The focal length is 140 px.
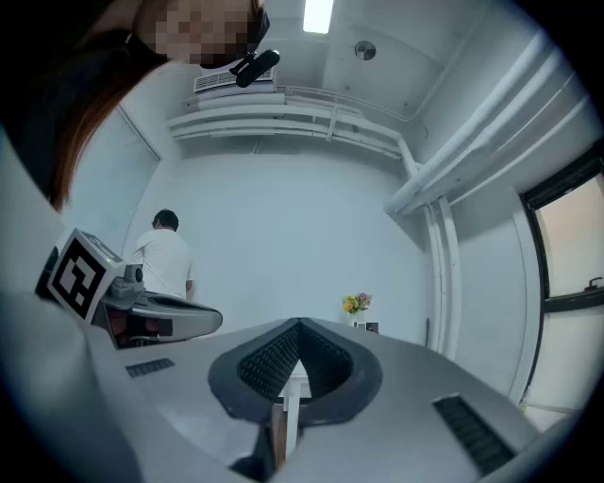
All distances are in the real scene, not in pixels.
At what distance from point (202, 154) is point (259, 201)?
114.3 cm

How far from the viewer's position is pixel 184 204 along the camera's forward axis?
4.026 ft

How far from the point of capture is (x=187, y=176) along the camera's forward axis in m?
1.31

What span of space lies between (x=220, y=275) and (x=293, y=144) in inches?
66.20

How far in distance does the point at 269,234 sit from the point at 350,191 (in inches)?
37.95

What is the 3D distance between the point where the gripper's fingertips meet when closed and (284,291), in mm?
1084

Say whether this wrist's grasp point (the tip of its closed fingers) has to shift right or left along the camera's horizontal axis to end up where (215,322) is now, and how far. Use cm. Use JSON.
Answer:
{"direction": "left", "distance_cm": 9.9}

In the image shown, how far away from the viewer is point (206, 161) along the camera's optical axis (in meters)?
1.39

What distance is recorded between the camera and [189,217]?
1.20 metres

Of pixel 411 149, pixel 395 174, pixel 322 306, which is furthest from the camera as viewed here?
pixel 395 174

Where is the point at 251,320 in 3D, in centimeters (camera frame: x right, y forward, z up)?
(-41.7, 104.2, -61.2)

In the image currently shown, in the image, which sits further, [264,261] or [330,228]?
[330,228]

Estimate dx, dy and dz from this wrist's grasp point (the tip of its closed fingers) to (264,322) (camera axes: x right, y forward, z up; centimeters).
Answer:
(-30.2, 94.3, -57.1)

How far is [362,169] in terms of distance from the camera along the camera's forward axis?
1556 mm

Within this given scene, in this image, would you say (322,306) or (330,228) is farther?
(330,228)

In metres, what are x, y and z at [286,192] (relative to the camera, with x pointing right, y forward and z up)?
(-0.164, 1.358, 0.517)

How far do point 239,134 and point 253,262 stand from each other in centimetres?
139.0

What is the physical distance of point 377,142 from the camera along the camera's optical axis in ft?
4.26

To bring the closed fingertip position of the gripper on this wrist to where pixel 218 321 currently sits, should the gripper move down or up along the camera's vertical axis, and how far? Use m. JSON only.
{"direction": "down", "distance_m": 0.041}

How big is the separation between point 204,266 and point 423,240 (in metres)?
2.32

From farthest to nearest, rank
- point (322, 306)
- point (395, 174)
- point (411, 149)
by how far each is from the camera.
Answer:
point (395, 174)
point (411, 149)
point (322, 306)

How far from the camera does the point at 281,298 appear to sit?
1.11 meters

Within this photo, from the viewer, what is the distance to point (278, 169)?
1.43 meters

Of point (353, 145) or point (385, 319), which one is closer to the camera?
point (385, 319)

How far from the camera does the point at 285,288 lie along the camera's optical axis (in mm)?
1137

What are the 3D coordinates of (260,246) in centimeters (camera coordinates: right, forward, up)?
(-36.3, 120.3, -1.5)

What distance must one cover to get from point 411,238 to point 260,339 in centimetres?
181.5
